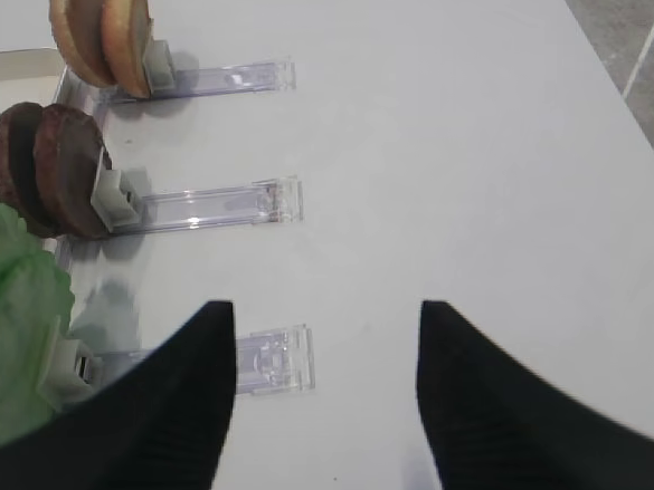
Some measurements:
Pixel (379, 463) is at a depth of 306 mm.
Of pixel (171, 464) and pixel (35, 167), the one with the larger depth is pixel (35, 167).
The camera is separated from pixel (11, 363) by 261 mm.
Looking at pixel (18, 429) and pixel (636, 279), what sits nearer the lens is pixel (18, 429).
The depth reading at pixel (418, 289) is 364 mm.
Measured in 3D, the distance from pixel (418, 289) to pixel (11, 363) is 234 mm.
